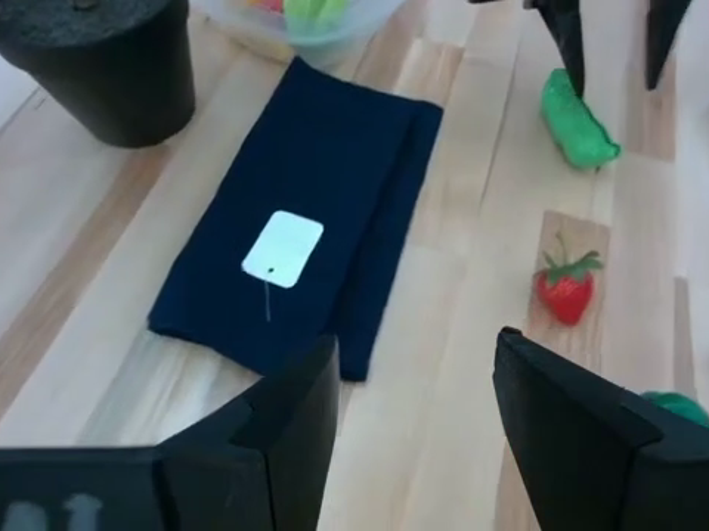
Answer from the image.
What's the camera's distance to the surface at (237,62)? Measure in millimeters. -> Approximately 393 mm.
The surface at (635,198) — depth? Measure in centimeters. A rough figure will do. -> Approximately 33 cm.
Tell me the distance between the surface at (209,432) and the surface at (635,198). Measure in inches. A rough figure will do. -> Approximately 14 in.
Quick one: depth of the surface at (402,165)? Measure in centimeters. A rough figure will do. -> Approximately 34 cm.
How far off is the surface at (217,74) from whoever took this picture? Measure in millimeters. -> Approximately 386 mm.
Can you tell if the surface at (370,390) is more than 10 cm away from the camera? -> Yep.
